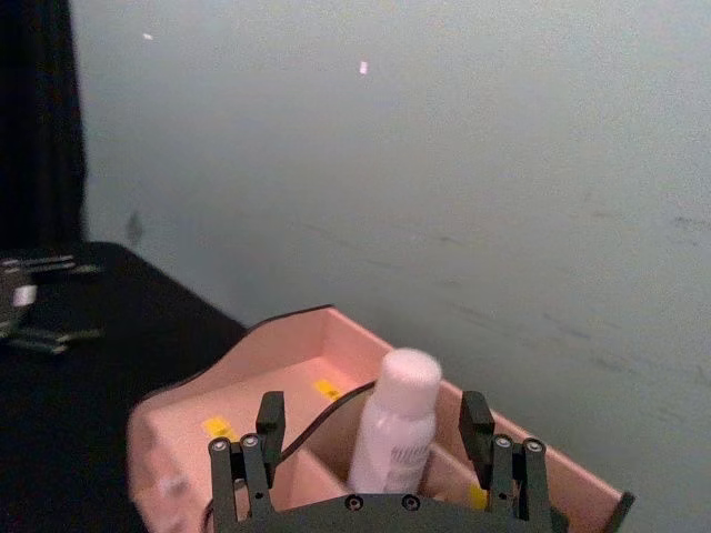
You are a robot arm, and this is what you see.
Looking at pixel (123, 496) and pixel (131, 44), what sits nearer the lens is pixel (123, 496).
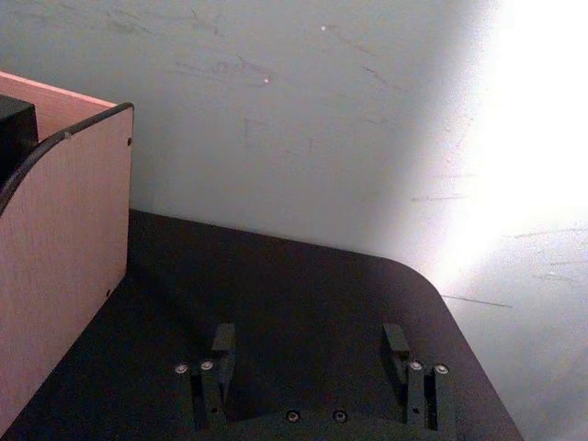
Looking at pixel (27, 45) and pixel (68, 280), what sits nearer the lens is pixel (68, 280).
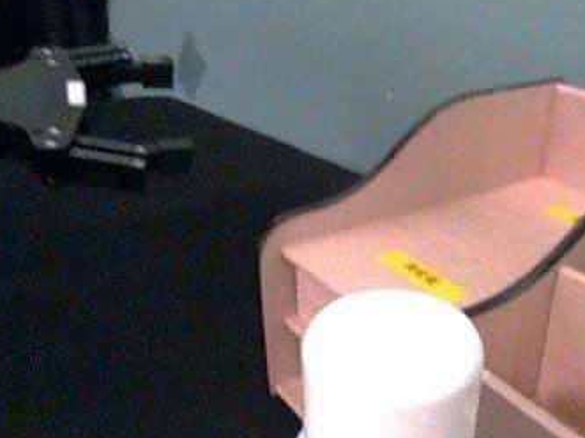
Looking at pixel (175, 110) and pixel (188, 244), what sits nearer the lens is pixel (188, 244).
